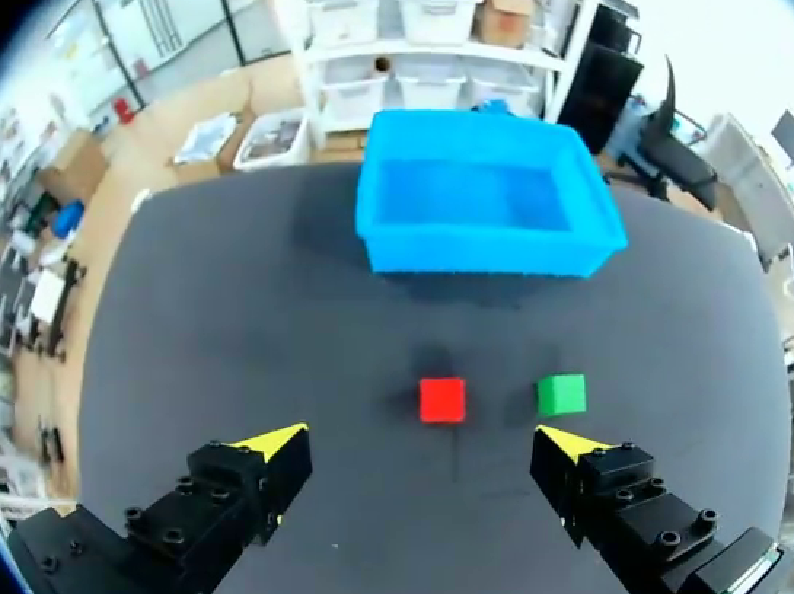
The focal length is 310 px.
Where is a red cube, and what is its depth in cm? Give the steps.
Position in the image: (442, 393)
Edge pixels: (420, 400), (465, 400)
Apparent size = 465 - 420 = 45 px
Real size ≈ 3.2 cm
Distance = focal length · real size / apparent size = 310 · 3.2 / 45 = 22.0 cm
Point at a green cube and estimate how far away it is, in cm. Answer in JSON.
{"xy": [561, 393], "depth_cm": 21.6}
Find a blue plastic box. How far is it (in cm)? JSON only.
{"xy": [464, 189], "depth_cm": 31.5}
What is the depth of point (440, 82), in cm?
102.2
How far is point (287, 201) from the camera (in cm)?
30.6
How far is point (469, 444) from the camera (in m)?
0.227
